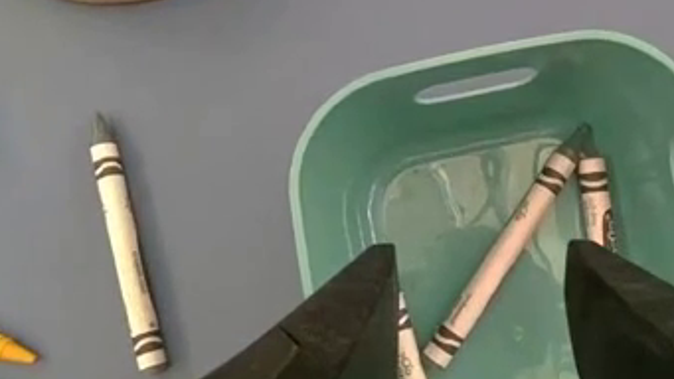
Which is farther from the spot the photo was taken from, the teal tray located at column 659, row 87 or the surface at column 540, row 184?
the surface at column 540, row 184
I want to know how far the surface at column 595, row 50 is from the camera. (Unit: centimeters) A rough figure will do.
16 cm
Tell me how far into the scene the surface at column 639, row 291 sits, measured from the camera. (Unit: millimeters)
83 mm
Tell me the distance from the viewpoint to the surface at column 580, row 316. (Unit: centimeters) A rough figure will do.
10 cm
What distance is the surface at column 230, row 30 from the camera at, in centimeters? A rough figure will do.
24 cm
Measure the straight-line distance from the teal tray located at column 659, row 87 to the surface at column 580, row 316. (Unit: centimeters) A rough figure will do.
10 cm
